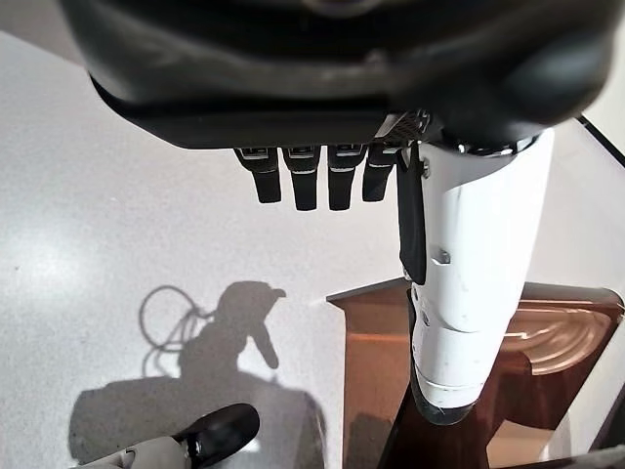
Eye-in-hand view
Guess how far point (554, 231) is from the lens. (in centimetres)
91.6 cm.
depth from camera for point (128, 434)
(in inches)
17.7 in.
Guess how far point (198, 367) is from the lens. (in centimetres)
51.3 cm.
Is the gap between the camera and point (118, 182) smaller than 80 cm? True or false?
True.
